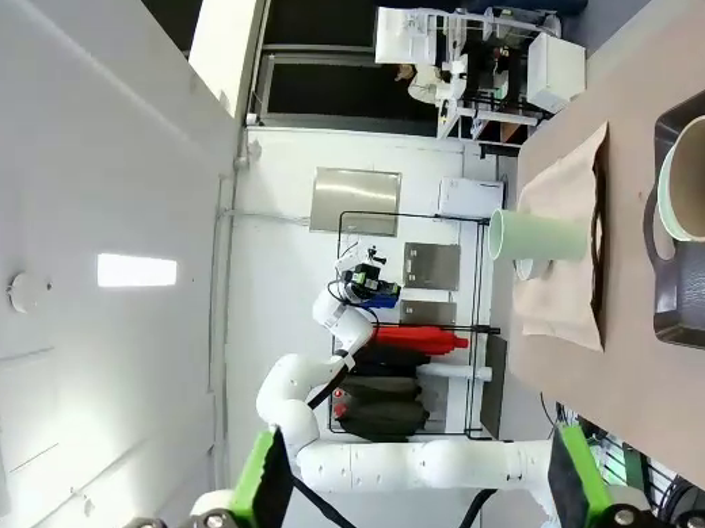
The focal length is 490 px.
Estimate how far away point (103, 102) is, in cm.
190.6
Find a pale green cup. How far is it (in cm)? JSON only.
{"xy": [521, 236], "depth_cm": 77.6}
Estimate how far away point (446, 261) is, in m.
4.441
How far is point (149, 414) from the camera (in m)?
2.693
